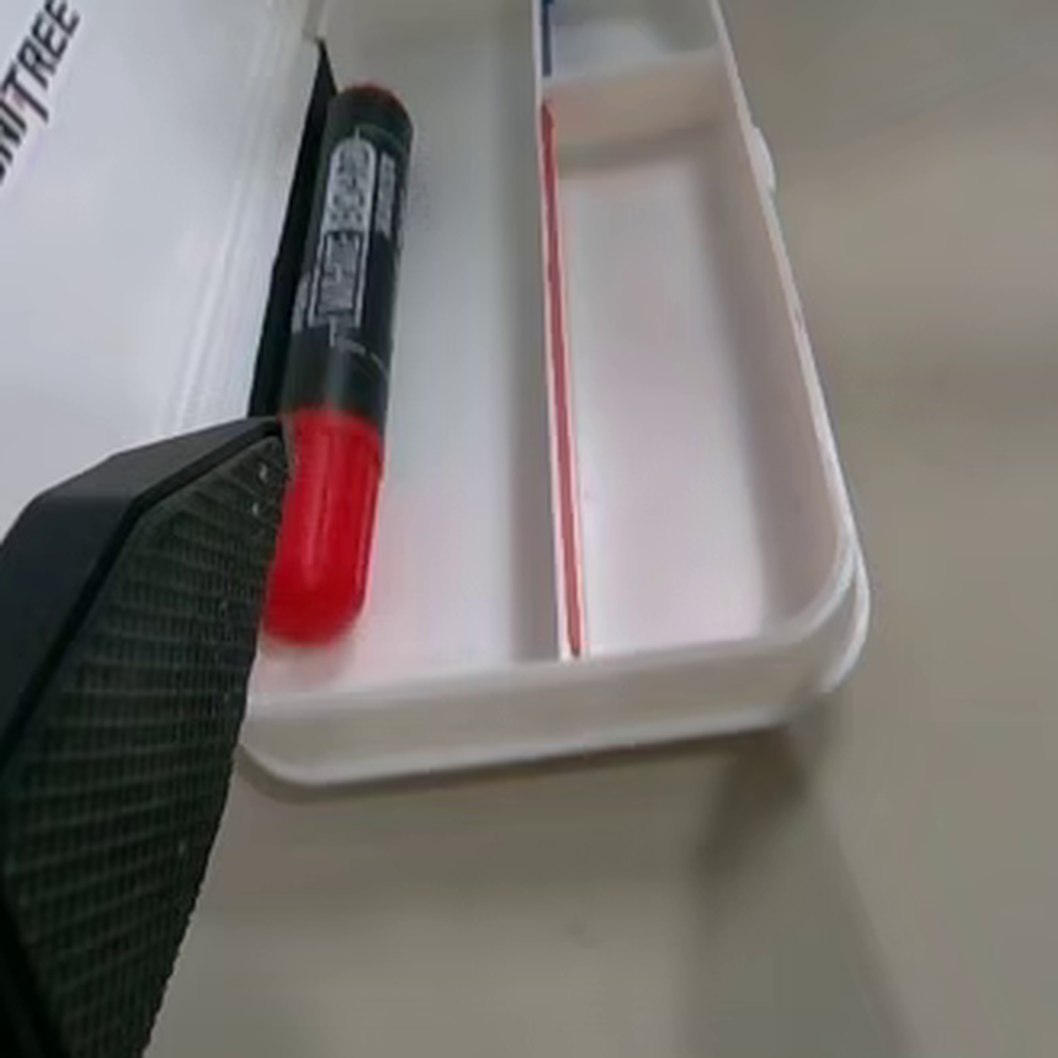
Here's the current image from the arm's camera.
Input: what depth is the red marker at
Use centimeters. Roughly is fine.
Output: 18
